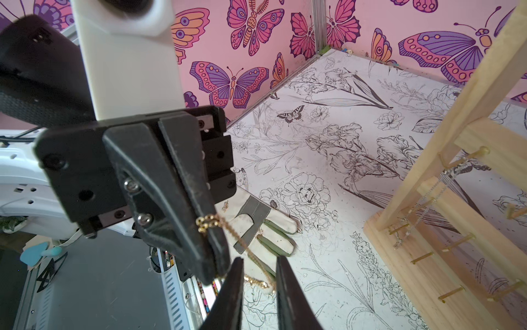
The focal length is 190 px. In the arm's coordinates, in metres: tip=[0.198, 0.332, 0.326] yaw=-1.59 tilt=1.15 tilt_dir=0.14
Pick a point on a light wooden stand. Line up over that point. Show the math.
Light wooden stand: pixel (453, 301)
Going straight down, the gripper lands at: (259, 267)
Error right in the picture: about 0.188 m
Error up in the picture: about -0.001 m
Picture right, in the arm's axes = (cos(yaw), sin(yaw)) = (cos(-1.59), sin(-1.59)) = (-0.019, -1.000)
Picture up, in the arm's axes = (-sin(yaw), cos(yaw)) = (1.000, -0.019)
Move = error right * picture right + error up * picture up = 0.188 * (-0.019, -1.000) + (-0.001) * (1.000, -0.019) = (-0.005, -0.188) m
New position = tip + move = (0.198, 0.332) + (-0.005, -0.188) = (0.193, 0.144) m
Distance to move = sqrt((-0.005)^2 + (-0.188)^2) = 0.188 m
Lined up before the move (within 0.02 m)? 0.188 >= 0.02, so no
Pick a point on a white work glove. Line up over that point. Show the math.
White work glove: pixel (269, 243)
Going straight down, the gripper lands at: (259, 267)
Error right in the picture: about -0.087 m, after correcting for the viewing angle (in raw pixels, the point is right of the landing spot)
Error up in the picture: about 0.098 m
Picture right, in the arm's axes = (cos(yaw), sin(yaw)) = (cos(-1.59), sin(-1.59)) = (-0.019, -1.000)
Picture up, in the arm's axes = (-sin(yaw), cos(yaw)) = (1.000, -0.019)
Move = error right * picture right + error up * picture up = -0.087 * (-0.019, -1.000) + 0.098 * (1.000, -0.019) = (0.100, 0.085) m
New position = tip + move = (0.198, 0.332) + (0.100, 0.085) = (0.298, 0.417) m
Distance to move = sqrt(0.100^2 + 0.085^2) = 0.131 m
Lined up before the move (within 0.02 m)? 0.131 >= 0.02, so no
